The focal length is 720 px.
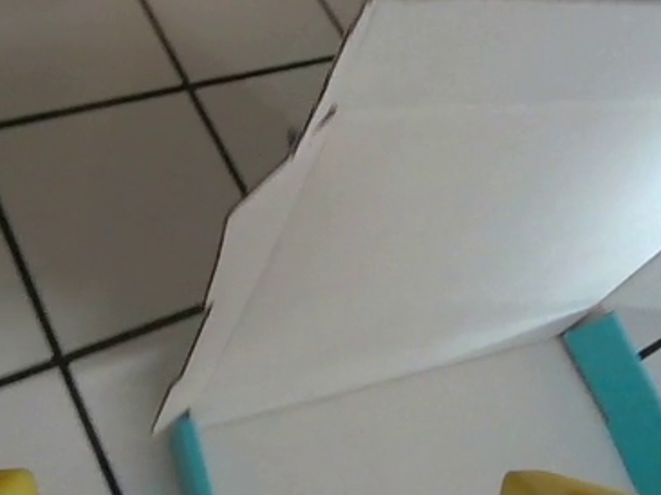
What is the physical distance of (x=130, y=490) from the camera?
9.25 inches

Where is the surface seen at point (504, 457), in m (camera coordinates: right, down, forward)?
(0.071, 0.087, 0.304)

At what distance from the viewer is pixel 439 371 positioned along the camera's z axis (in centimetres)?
31.1

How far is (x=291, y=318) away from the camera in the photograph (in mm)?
210

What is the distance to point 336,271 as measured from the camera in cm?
19.6

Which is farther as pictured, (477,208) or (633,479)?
(633,479)

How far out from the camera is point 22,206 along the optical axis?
263 mm

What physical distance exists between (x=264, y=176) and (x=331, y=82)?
0.19 metres

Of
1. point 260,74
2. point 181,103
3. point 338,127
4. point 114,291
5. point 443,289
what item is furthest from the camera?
point 260,74

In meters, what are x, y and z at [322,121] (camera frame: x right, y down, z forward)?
(-0.002, -0.024, 0.138)

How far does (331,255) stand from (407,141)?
0.140 ft

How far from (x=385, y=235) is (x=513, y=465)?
160 millimetres

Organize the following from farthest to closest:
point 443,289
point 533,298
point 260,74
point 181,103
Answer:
point 260,74 > point 181,103 > point 533,298 > point 443,289

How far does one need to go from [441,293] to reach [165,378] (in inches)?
4.07

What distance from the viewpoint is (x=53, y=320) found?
0.25 meters

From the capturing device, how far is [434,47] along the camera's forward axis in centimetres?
13.3

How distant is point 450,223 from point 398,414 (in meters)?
0.12

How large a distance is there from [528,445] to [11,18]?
0.29 metres

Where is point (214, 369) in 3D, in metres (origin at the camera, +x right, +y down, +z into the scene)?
(-0.036, 0.038, 0.219)

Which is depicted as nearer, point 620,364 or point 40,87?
point 40,87

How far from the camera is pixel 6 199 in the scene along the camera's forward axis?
0.858 ft

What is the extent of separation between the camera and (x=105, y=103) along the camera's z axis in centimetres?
29.9
